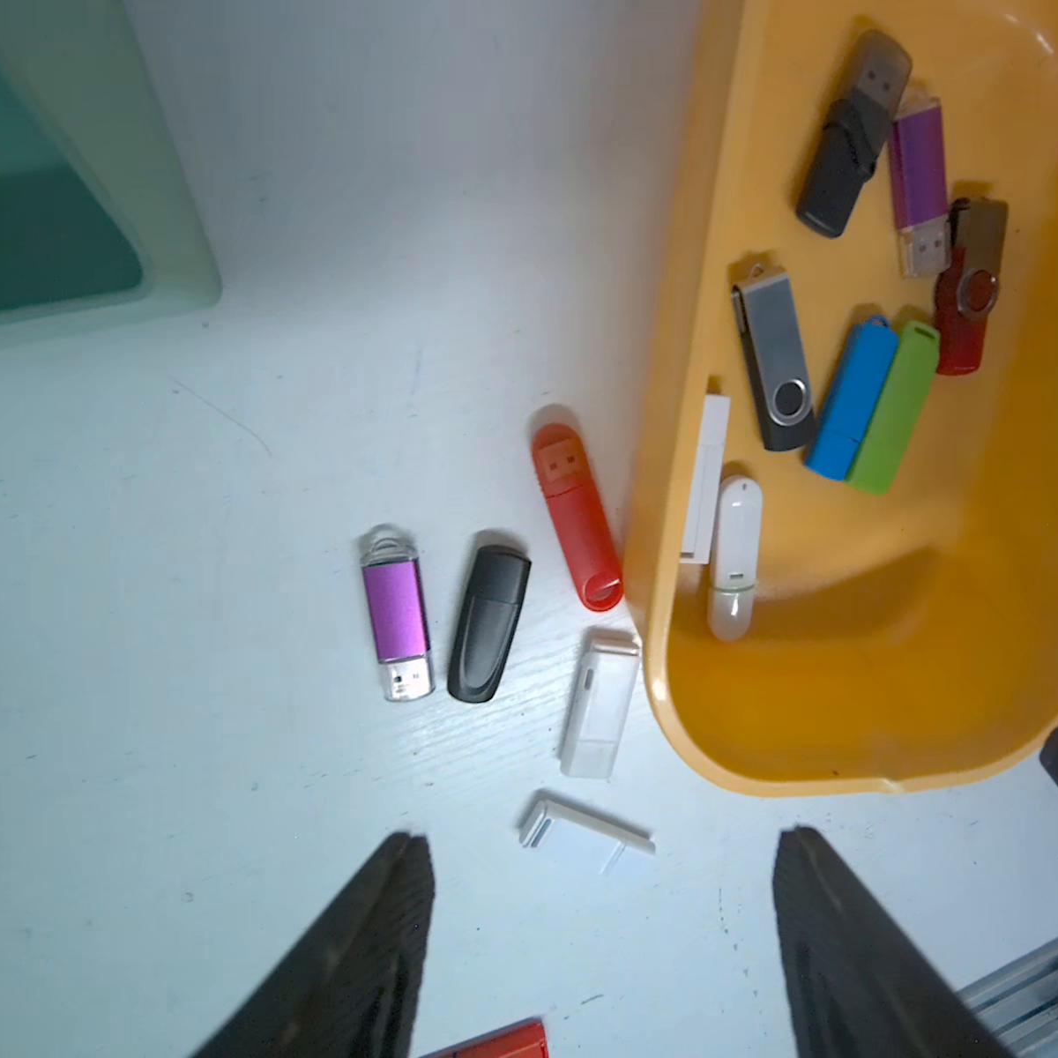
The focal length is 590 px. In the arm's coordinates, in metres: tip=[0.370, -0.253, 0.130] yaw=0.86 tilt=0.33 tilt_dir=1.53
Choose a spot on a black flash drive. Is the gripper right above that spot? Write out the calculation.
Black flash drive: pixel (488, 622)
Going straight down, the gripper lands at: (524, 594)
Error right in the picture ≈ -0.013 m
Error up in the picture ≈ -0.008 m
Picture right, in the arm's axes = (cos(yaw), sin(yaw)) = (cos(0.86), sin(0.86)) = (0.652, 0.758)
Picture up, in the arm's axes = (-sin(yaw), cos(yaw)) = (-0.758, 0.652)
Move = error right × picture right + error up × picture up = -0.013 × (0.652, 0.758) + (-0.008) × (-0.758, 0.652) = (-0.002, -0.015) m
Goal = tip + move = (0.370, -0.253) + (-0.002, -0.015) = (0.368, -0.268) m
Distance to move = √((-0.002)² + (-0.015)²) = 0.015 m
Lined up (within 0.02 m)? 0.015 < 0.02, so yes
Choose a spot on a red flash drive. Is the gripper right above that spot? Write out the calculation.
Red flash drive: pixel (577, 508)
Going straight down, the gripper lands at: (524, 594)
Error right in the picture ≈ 0.018 m
Error up in the picture ≈ 0.026 m
Picture right, in the arm's axes = (cos(yaw), sin(yaw)) = (cos(0.86), sin(0.86)) = (0.652, 0.758)
Picture up, in the arm's axes = (-sin(yaw), cos(yaw)) = (-0.758, 0.652)
Move = error right × picture right + error up × picture up = 0.018 × (0.652, 0.758) + 0.026 × (-0.758, 0.652) = (-0.008, 0.031) m
Goal = tip + move = (0.370, -0.253) + (-0.008, 0.031) = (0.362, -0.222) m
Distance to move = √((-0.008)² + 0.031²) = 0.032 m
Lined up (within 0.02 m)? 0.032 ≥ 0.02, so no
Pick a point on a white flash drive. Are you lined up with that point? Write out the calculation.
White flash drive: pixel (599, 704)
Going straight down, the gripper lands at: (524, 594)
Error right in the picture ≈ 0.025 m
Error up in the picture ≈ -0.044 m
Picture right, in the arm's axes = (cos(yaw), sin(yaw)) = (cos(0.86), sin(0.86)) = (0.652, 0.758)
Picture up, in the arm's axes = (-sin(yaw), cos(yaw)) = (-0.758, 0.652)
Move = error right × picture right + error up × picture up = 0.025 × (0.652, 0.758) + (-0.044) × (-0.758, 0.652) = (0.050, -0.010) m
Goal = tip + move = (0.370, -0.253) + (0.050, -0.010) = (0.420, -0.263) m
Distance to move = √(0.050² + (-0.010)²) = 0.051 m
Lined up (within 0.02 m)? 0.051 ≥ 0.02, so no
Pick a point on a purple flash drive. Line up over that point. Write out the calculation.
Purple flash drive: pixel (396, 627)
Going straight down, the gripper lands at: (524, 594)
Error right in the picture ≈ -0.042 m
Error up in the picture ≈ -0.007 m
Picture right, in the arm's axes = (cos(yaw), sin(yaw)) = (cos(0.86), sin(0.86)) = (0.652, 0.758)
Picture up, in the arm's axes = (-sin(yaw), cos(yaw)) = (-0.758, 0.652)
Move = error right × picture right + error up × picture up = -0.042 × (0.652, 0.758) + (-0.007) × (-0.758, 0.652) = (-0.022, -0.036) m
Goal = tip + move = (0.370, -0.253) + (-0.022, -0.036) = (0.348, -0.289) m
Distance to move = √((-0.022)² + (-0.036)²) = 0.042 m
Lined up to begin with (within 0.02 m)? 0.042 ≥ 0.02, so no
